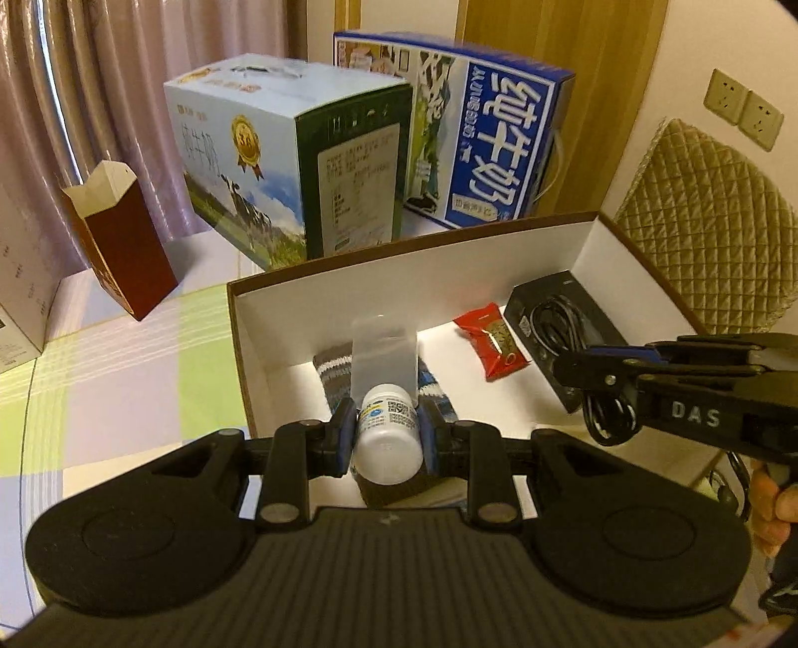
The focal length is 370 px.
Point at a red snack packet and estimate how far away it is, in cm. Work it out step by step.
Location: (494, 345)
Edges: (473, 310), (508, 374)
Apparent size = sqrt((508 - 473)^2 + (374 - 310)^2) = 73 px
Real size ≈ 6.8 cm
Distance = focal length * real size / apparent size = 370 * 6.8 / 73 = 34.5 cm
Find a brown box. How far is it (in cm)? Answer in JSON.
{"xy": [112, 224], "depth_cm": 26.4}
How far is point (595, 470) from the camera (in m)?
0.074
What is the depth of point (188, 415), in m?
0.288
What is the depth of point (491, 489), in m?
0.068
